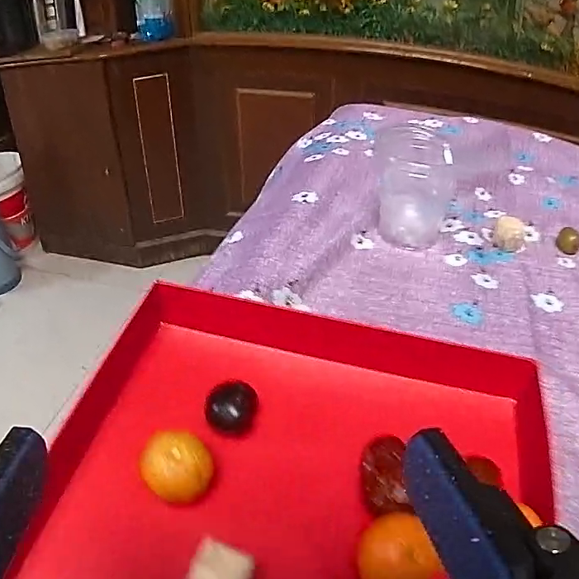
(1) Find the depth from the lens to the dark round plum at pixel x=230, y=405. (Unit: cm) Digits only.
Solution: 24.9
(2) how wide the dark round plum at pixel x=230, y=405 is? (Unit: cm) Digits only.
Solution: 2.6
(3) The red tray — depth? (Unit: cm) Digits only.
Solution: 20.0
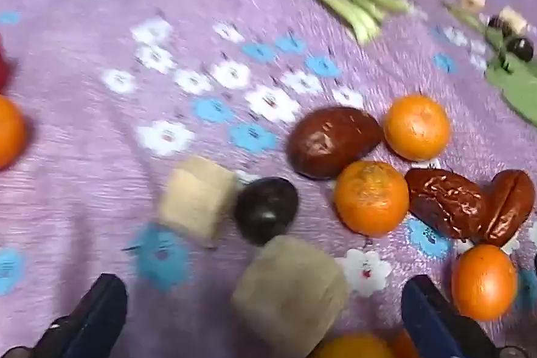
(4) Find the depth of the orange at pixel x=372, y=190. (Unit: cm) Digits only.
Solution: 14.8
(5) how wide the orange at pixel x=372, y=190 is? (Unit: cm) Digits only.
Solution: 3.2
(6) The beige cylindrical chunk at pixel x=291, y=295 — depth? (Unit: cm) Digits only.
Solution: 11.6
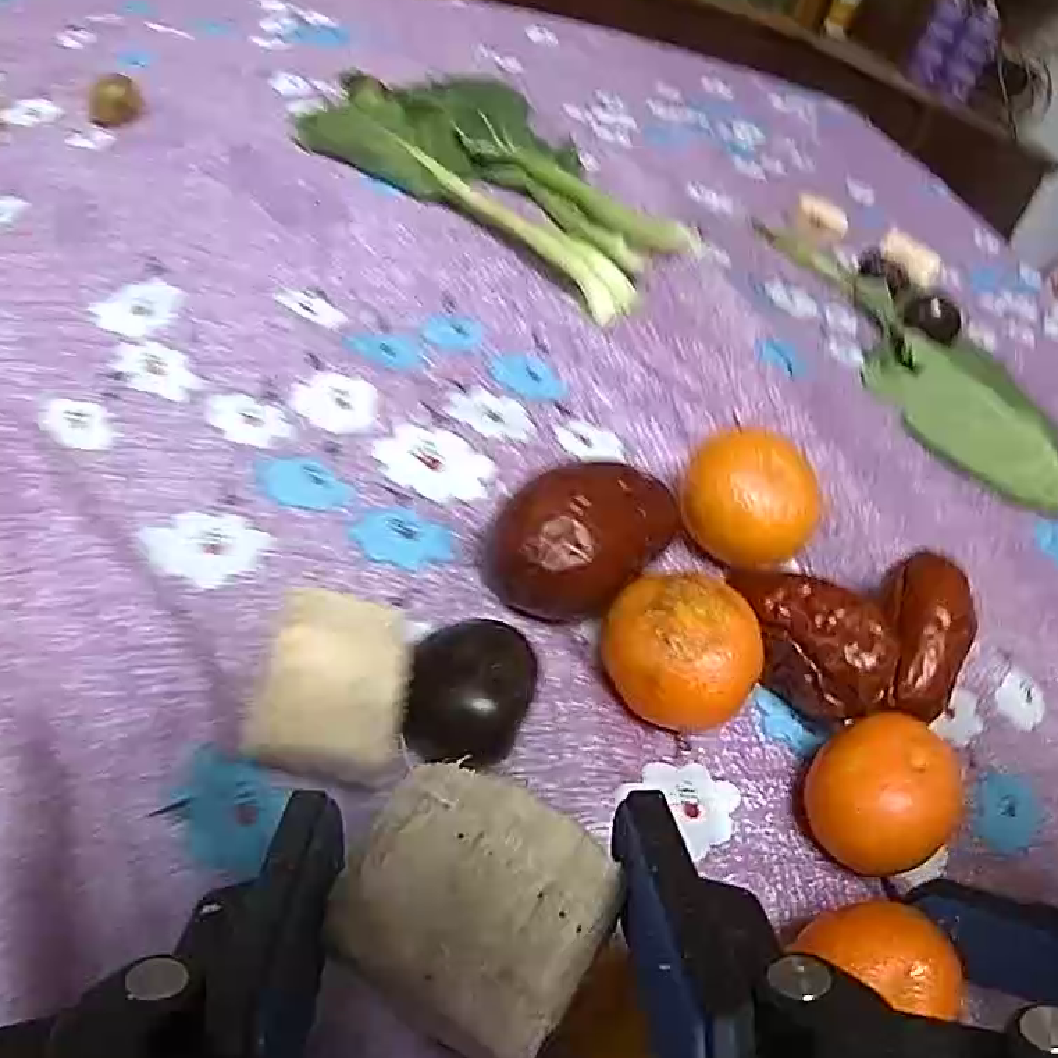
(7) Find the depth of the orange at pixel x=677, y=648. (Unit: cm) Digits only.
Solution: 16.0
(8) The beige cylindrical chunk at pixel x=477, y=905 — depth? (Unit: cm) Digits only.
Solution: 10.1
